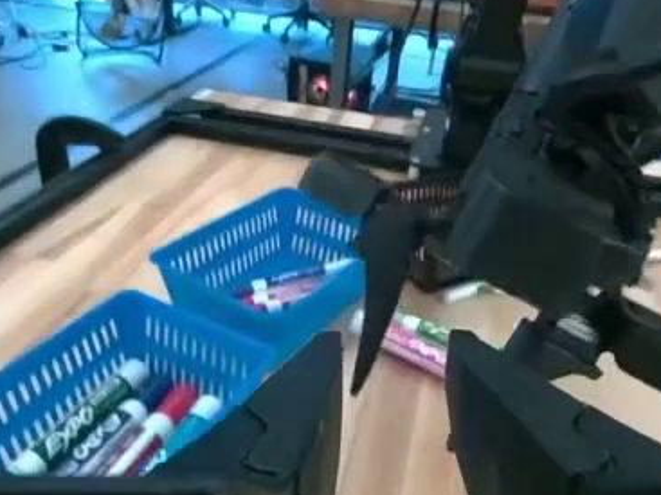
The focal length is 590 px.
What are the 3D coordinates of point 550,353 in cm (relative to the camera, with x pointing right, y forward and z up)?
(9.5, 24.9, -4.6)

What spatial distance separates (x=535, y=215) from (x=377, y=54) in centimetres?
268.1

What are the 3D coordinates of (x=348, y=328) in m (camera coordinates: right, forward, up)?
(0.014, 0.433, -0.060)

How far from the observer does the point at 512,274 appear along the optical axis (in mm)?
198

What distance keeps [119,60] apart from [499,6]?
403.9cm

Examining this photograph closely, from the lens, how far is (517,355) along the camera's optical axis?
0.864 ft

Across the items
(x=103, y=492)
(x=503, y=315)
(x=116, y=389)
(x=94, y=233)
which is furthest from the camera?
(x=94, y=233)

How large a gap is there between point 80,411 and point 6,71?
13.356 ft

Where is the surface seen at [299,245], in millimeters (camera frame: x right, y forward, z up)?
(-26, 507, 1)

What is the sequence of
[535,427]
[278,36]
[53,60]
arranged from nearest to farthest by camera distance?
[535,427]
[53,60]
[278,36]

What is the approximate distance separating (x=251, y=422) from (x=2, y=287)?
45.0 cm

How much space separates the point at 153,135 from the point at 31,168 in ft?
7.105

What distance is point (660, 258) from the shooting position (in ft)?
1.817

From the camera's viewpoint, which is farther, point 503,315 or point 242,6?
point 242,6

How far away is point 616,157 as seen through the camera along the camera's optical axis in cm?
21.4

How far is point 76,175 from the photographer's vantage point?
1.938 feet

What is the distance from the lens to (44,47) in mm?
4158

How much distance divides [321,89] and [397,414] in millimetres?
2360

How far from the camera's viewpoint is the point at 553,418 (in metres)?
0.070

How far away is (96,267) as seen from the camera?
0.482m

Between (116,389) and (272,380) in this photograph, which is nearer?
(272,380)

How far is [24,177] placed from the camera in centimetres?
249.5

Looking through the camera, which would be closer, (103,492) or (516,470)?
(103,492)
